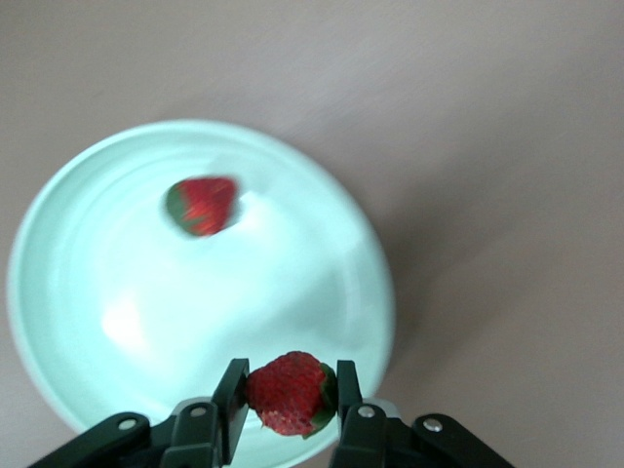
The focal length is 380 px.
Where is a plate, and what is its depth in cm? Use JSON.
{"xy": [108, 322], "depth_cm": 21.6}
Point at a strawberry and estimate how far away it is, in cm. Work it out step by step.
Pixel: (290, 391)
Edge pixels: (258, 417), (335, 373)
Apparent size = √((335 − 258)² + (417 − 373)²) = 89 px
Real size ≈ 3.3 cm
Depth = focal length × real size ÷ apparent size = 380 × 3.3 ÷ 89 = 14.1 cm
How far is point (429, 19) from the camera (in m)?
0.18
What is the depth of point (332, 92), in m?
0.19
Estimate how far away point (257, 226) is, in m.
0.20
